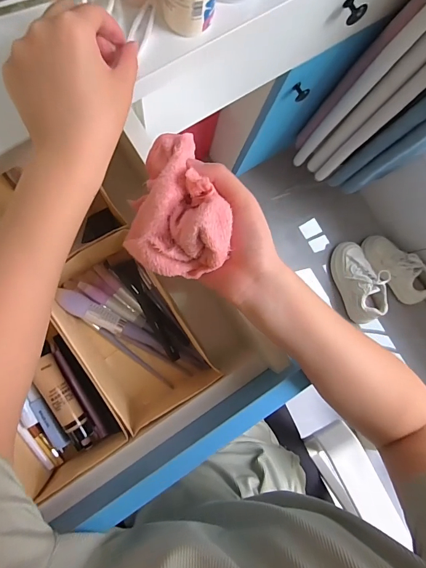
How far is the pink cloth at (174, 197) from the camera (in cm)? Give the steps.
Edges: (187, 132), (187, 279)
Actual size ≈ 10.4 cm
Apparent size = 279 − 132 = 147 px
Focal length ≈ 360 px
Depth = focal length × actual size ÷ apparent size = 360 × 10.4 ÷ 147 = 25.5 cm
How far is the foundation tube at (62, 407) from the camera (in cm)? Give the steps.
Edges: (40, 358), (89, 446)
Actual size ≈ 11.1 cm
Apparent size = √((89 − 40)² + (446 − 358)²) = 101 px
Depth = focal length × actual size ÷ apparent size = 360 × 11.1 ÷ 101 = 39.6 cm
